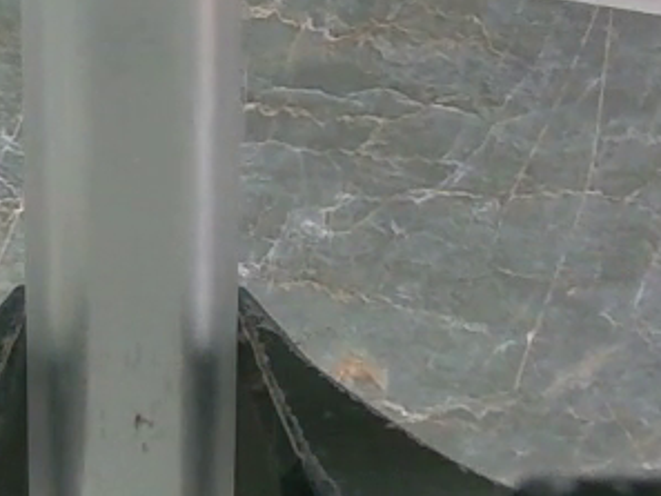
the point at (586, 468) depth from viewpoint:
0.333 m.
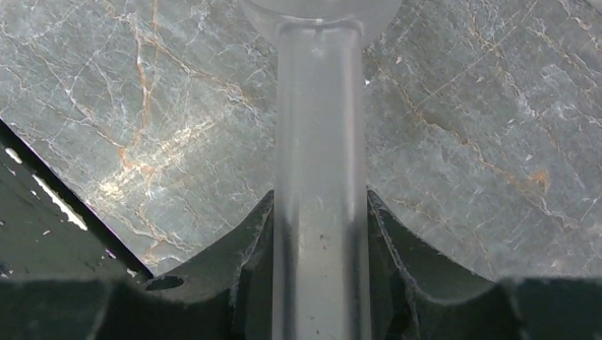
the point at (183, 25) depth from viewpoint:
0.253 m.
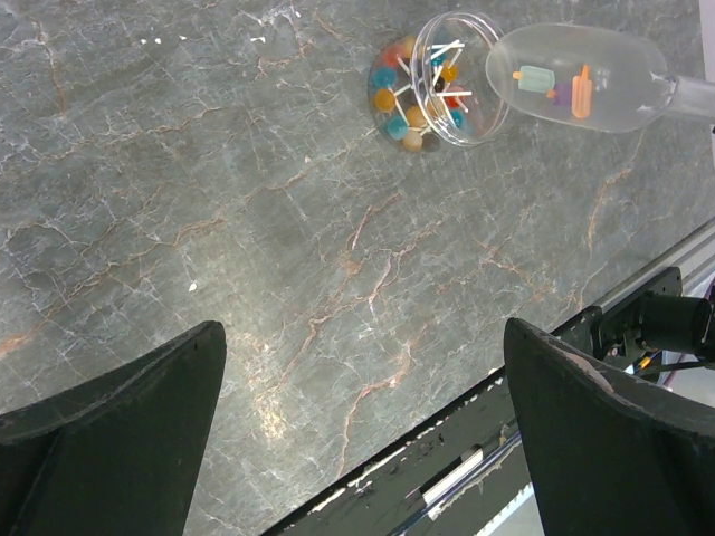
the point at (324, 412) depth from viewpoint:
0.321 m.
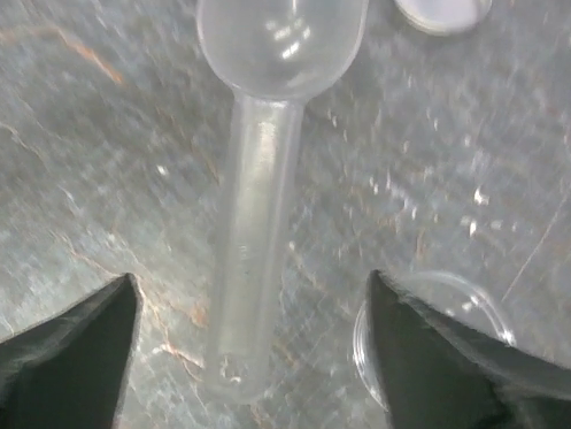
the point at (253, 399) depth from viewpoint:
0.295 m.
